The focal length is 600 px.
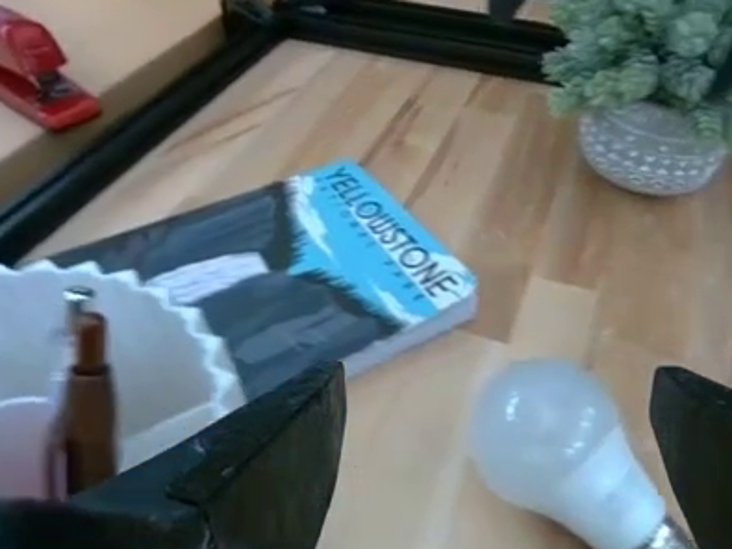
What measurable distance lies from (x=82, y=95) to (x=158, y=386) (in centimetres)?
36.7

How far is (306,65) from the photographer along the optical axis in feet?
1.677

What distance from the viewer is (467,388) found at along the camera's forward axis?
27.3 centimetres

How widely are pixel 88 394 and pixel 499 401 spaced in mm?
138

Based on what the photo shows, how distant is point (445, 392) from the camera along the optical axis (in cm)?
27.3

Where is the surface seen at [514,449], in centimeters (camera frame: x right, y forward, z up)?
(5.2, 20.6, -6.2)

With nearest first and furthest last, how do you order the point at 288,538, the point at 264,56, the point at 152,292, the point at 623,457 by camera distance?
the point at 288,538
the point at 152,292
the point at 623,457
the point at 264,56

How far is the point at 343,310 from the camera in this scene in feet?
0.970

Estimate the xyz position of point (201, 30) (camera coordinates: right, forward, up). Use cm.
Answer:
(-14.6, 55.7, 21.8)

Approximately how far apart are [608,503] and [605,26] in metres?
0.242

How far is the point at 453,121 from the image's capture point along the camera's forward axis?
1.445ft

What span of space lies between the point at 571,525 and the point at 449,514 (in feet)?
0.160

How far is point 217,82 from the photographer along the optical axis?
48.5 cm

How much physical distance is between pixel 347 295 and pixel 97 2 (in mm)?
479

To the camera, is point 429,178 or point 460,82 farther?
point 460,82

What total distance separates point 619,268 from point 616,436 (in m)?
0.145

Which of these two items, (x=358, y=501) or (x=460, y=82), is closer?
(x=358, y=501)

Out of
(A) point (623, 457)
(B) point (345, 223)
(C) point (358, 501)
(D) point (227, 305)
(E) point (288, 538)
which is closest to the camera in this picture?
(E) point (288, 538)

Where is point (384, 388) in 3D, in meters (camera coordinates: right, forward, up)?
(0.009, 0.277, -0.053)

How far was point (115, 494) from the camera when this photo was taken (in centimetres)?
6.3

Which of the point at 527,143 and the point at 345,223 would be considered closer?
the point at 345,223

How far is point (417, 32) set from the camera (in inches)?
20.32

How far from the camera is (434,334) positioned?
29.5 cm
